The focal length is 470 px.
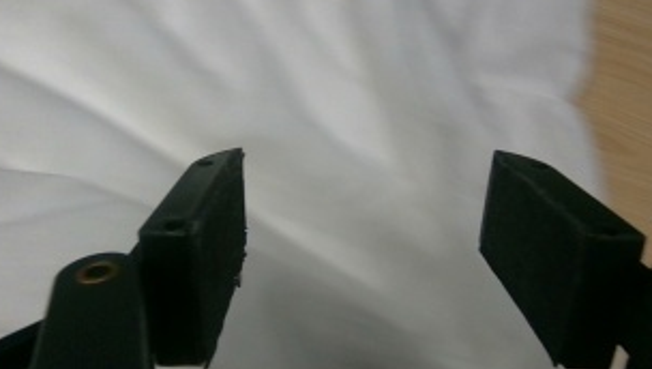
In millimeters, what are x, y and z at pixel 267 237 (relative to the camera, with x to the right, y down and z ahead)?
(-23, 20, 183)

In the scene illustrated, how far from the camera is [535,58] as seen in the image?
0.843 ft

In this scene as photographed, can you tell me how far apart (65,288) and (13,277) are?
125 millimetres

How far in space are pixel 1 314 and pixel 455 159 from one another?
188 mm

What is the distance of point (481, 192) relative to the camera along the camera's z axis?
206 millimetres

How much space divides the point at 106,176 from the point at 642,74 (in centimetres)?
27.6

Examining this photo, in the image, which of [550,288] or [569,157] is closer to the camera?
[550,288]

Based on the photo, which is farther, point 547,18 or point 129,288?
point 547,18

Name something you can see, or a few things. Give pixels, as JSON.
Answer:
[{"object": "garment", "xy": [187, 46]}]

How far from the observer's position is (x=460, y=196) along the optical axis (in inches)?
8.06

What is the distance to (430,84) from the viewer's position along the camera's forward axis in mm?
242

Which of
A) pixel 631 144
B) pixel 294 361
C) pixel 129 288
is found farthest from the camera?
pixel 631 144

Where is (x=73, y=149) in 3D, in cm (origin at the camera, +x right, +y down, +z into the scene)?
(-10.7, -1.5, 19.5)

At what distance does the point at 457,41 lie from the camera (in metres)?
0.262

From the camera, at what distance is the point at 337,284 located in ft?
0.580

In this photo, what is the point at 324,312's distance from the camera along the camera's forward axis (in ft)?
0.565

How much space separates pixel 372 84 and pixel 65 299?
20.0 cm

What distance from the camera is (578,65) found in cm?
25.5
